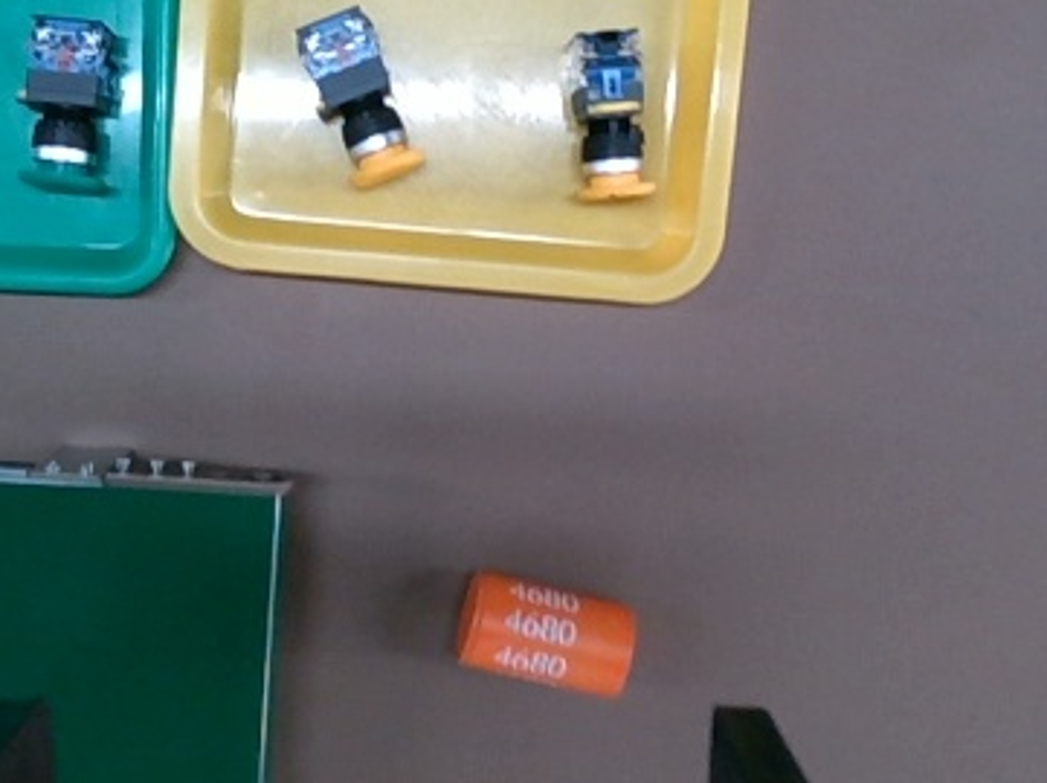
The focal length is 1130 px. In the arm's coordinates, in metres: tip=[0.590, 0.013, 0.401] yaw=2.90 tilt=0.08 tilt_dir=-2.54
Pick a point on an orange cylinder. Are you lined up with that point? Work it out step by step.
Orange cylinder: at (526, 627)
Spot straight below the gripper: (394, 400)
Gap right in the image: about 0.061 m
Gap up in the image: about -0.106 m
Image right, in the arm's axes = (cos(yaw), sin(yaw)) = (cos(2.90), sin(2.90)) = (-0.971, 0.239)
Image up, in the arm's axes = (-sin(yaw), cos(yaw)) = (-0.239, -0.971)
Move = gap right * image right + gap up * image up = 0.061 * (-0.971, 0.239) + (-0.106) * (-0.239, -0.971) = (-0.034, 0.118) m
Goal = tip + move = (0.590, 0.013) + (-0.034, 0.118) = (0.556, 0.131) m
Length of the move = sqrt((-0.034)^2 + 0.118^2) = 0.123 m
Lined up (within 0.02 m)? 0.123 >= 0.02, so no
